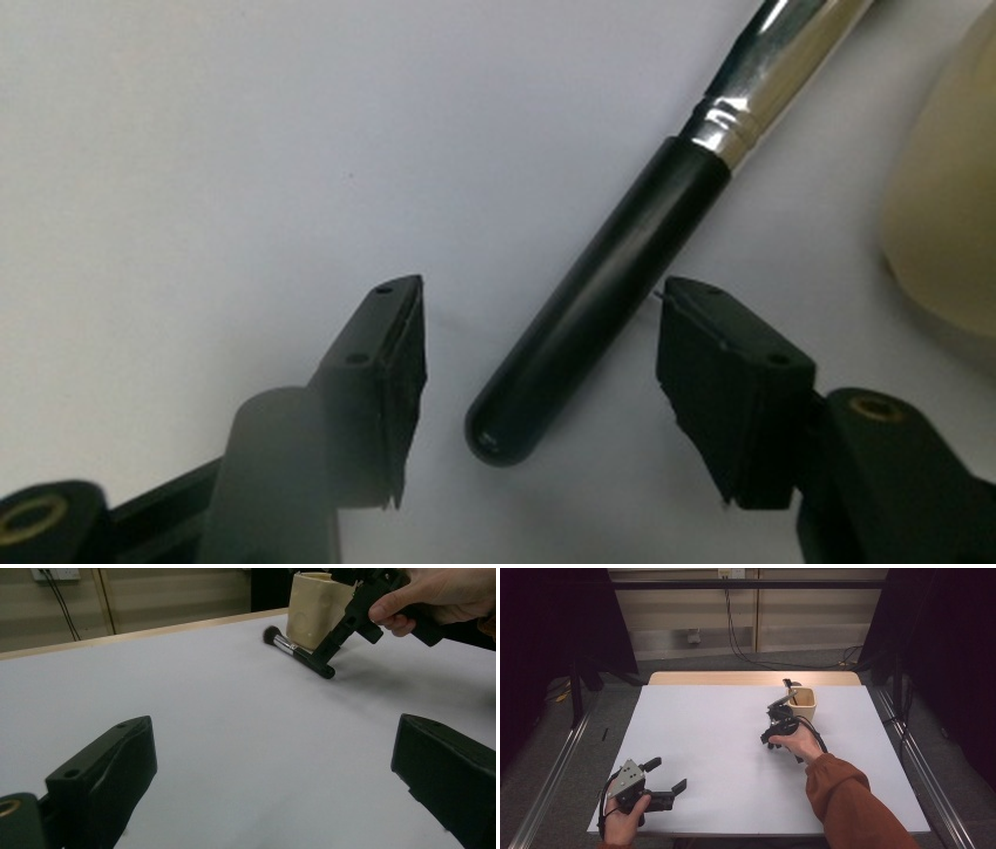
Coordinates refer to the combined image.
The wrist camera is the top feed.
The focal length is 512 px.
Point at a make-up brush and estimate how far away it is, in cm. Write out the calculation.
Position in the image: (608, 283)
Endpoints: (626, 192), (687, 238)
Apparent span = √((687 - 626)² + (238 - 192)²) = 76 px
Actual span ≈ 1.6 cm
Depth = focal length · actual span / apparent span = 512 · 1.6 / 76 = 10.8 cm
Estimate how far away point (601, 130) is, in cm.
12.4
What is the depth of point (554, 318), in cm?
10.7
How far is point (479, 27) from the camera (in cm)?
13.2
